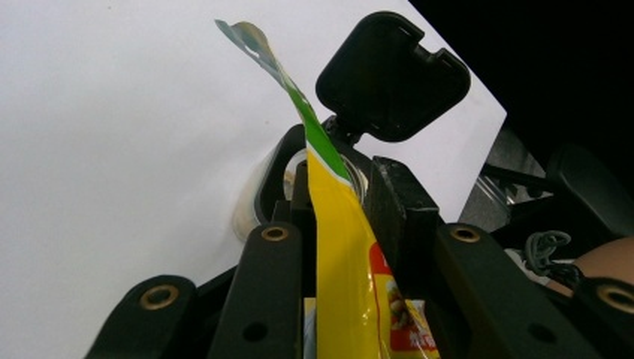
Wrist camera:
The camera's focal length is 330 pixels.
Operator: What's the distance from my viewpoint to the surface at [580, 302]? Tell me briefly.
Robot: Looks like 6 cm.
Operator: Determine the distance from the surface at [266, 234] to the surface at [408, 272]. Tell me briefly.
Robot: Looks like 4 cm.
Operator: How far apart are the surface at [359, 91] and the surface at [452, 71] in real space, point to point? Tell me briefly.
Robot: Estimated: 5 cm.
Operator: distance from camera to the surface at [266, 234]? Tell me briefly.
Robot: 8 cm, roughly.
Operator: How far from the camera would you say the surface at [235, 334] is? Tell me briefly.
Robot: Around 5 cm.
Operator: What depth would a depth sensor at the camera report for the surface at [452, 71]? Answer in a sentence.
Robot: The depth is 17 cm.
